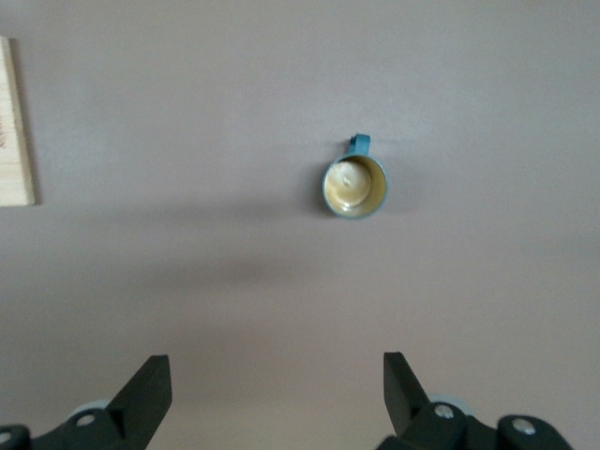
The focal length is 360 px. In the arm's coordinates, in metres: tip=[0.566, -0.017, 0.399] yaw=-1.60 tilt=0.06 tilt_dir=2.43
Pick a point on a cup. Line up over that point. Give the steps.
Cup: at (354, 180)
Spot straight below the gripper: (301, 223)
Error right in the image ~ 0.080 m
Error up in the image ~ 0.064 m
Image right, in the arm's axes = (cos(yaw), sin(yaw)) = (cos(-1.60), sin(-1.60)) = (-0.029, -1.000)
Image up, in the arm's axes = (-sin(yaw), cos(yaw)) = (1.000, -0.029)
Move = error right * image right + error up * image up = 0.080 * (-0.029, -1.000) + 0.064 * (1.000, -0.029) = (0.062, -0.082) m
New position = tip + move = (0.566, -0.017) + (0.062, -0.082) = (0.628, -0.099) m
Length of the move = sqrt(0.062**2 + (-0.082)**2) = 0.103 m
Lined up before moving (within 0.02 m)? 0.103 >= 0.02, so no
